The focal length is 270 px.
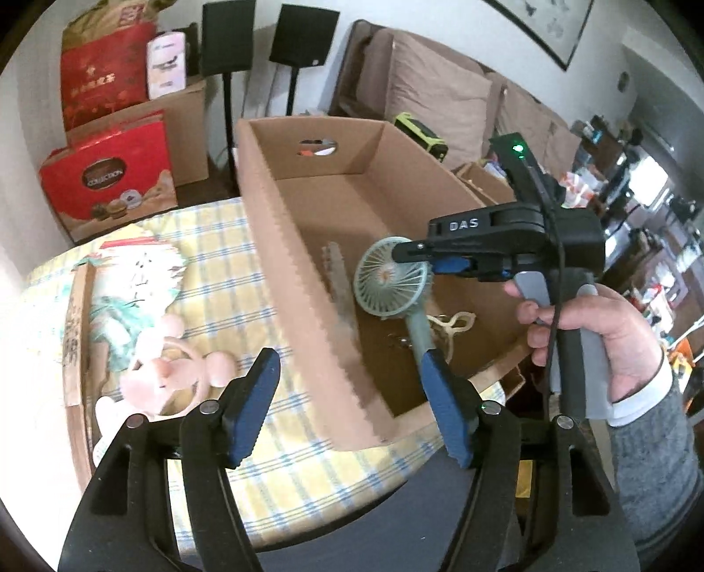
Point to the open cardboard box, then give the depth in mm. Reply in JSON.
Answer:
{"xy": [281, 246], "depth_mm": 189}

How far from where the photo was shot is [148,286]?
0.24m

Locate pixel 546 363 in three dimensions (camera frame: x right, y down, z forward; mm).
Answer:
(124, 49, 136)

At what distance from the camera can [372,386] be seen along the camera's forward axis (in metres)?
0.13

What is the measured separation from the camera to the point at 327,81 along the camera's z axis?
870mm

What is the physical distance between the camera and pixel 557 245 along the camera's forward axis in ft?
0.43

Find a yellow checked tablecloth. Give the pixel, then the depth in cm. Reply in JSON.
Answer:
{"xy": [220, 264], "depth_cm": 28.7}

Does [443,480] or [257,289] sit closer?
[443,480]

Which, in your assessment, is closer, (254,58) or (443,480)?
(443,480)

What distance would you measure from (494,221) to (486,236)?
12 millimetres

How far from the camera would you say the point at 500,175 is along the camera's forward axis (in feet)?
2.94

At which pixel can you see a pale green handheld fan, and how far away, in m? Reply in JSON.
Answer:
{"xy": [392, 282], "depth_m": 0.267}

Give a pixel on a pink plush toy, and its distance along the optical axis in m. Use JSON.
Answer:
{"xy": [171, 374], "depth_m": 0.174}

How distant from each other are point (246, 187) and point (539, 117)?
5.423 feet

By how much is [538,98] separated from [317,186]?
6.392 ft

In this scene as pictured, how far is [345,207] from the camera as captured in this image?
0.39 m

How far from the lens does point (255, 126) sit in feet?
0.99

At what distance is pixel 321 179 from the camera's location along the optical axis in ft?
1.38

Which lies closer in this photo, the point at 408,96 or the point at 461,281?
the point at 461,281

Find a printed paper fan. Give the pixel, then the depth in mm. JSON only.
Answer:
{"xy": [118, 282], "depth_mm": 232}

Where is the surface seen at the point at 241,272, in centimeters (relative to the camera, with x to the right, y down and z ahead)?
(-12.4, -1.5, 28.8)

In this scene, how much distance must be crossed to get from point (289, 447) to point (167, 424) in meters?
0.16

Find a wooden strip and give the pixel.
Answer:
(74, 335)
